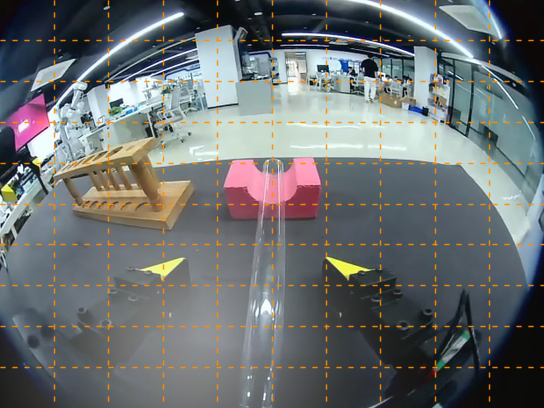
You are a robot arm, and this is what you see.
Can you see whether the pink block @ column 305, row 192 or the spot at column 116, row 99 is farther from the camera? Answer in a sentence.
The spot at column 116, row 99 is farther.
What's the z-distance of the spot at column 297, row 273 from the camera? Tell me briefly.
Somewhere near 12.7 centimetres.
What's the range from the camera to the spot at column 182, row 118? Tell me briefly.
Estimated at 257.3 centimetres.
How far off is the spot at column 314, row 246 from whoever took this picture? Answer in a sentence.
I'd estimate 14.3 centimetres.
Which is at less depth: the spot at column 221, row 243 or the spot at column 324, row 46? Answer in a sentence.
The spot at column 221, row 243 is nearer.
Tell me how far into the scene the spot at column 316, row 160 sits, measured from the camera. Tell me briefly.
Depth: 25.0 centimetres.
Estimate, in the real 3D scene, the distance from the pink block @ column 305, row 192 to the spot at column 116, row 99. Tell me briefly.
~740.9 centimetres
